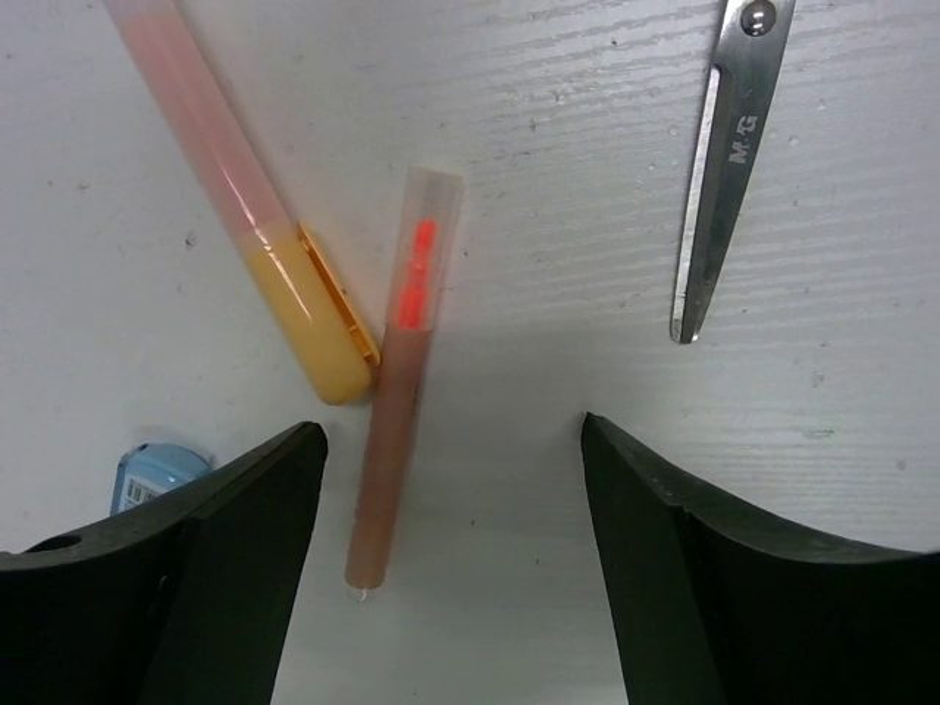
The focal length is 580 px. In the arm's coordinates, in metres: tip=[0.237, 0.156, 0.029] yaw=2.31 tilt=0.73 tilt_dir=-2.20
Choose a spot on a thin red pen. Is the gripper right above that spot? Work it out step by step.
Thin red pen: pixel (395, 382)
Going straight down, the gripper lands at: (456, 425)
Gap right in the image ≈ -0.015 m
Gap up in the image ≈ 0.013 m
Image right, in the arm's axes = (cos(yaw), sin(yaw)) = (cos(2.31), sin(2.31)) = (-0.674, 0.739)
Image up, in the arm's axes = (-sin(yaw), cos(yaw)) = (-0.739, -0.674)
Move = gap right × image right + gap up × image up = -0.015 × (-0.674, 0.739) + 0.013 × (-0.739, -0.674) = (0.001, -0.020) m
Target = tip + move = (0.237, 0.156) + (0.001, -0.020) = (0.238, 0.136) m
Distance to move = √(0.001² + (-0.020)²) = 0.02002 m
Lined up (within 0.02 m)? 0.02002 ≥ 0.02, so no
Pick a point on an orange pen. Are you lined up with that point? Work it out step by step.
Orange pen: pixel (243, 204)
Going straight down, the gripper lands at: (456, 425)
Gap right in the image ≈ -0.053 m
Gap up in the image ≈ 0.058 m
Image right, in the arm's axes = (cos(yaw), sin(yaw)) = (cos(2.31), sin(2.31)) = (-0.674, 0.739)
Image up, in the arm's axes = (-sin(yaw), cos(yaw)) = (-0.739, -0.674)
Move = gap right × image right + gap up × image up = -0.053 × (-0.674, 0.739) + 0.058 × (-0.739, -0.674) = (-0.007, -0.078) m
Target = tip + move = (0.237, 0.156) + (-0.007, -0.078) = (0.230, 0.078) m
Distance to move = √((-0.007)² + (-0.078)²) = 0.078 m
Lined up (within 0.02 m)? 0.078 ≥ 0.02, so no
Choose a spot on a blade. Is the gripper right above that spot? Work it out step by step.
Blade: pixel (726, 163)
Going straight down, the gripper lands at: (456, 425)
Gap right in the image ≈ 0.063 m
Gap up in the image ≈ 0.064 m
Image right, in the arm's axes = (cos(yaw), sin(yaw)) = (cos(2.31), sin(2.31)) = (-0.674, 0.739)
Image up, in the arm's axes = (-sin(yaw), cos(yaw)) = (-0.739, -0.674)
Move = gap right × image right + gap up × image up = 0.063 × (-0.674, 0.739) + 0.064 × (-0.739, -0.674) = (-0.090, 0.003) m
Target = tip + move = (0.237, 0.156) + (-0.090, 0.003) = (0.147, 0.159) m
Distance to move = √((-0.090)² + 0.003²) = 0.090 m
Lined up (within 0.02 m)? 0.090 ≥ 0.02, so no
